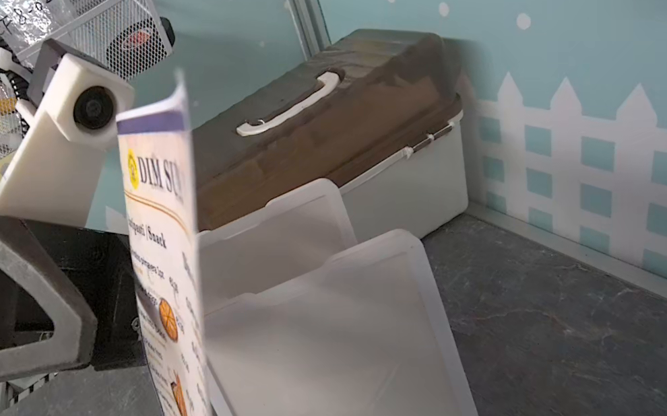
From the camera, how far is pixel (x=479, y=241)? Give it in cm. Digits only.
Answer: 60.3
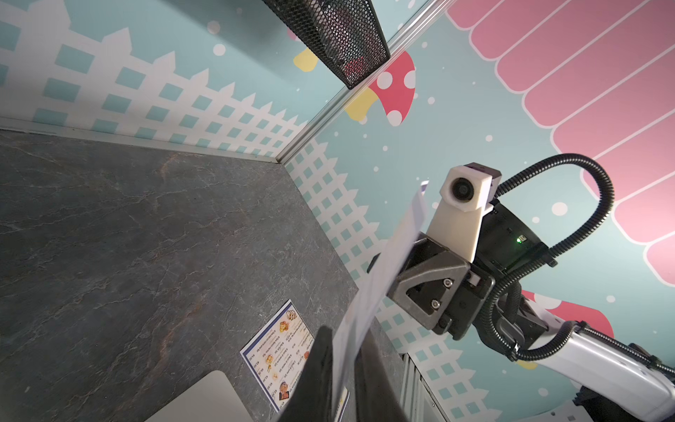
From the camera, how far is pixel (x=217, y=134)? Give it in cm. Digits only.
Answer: 56.7
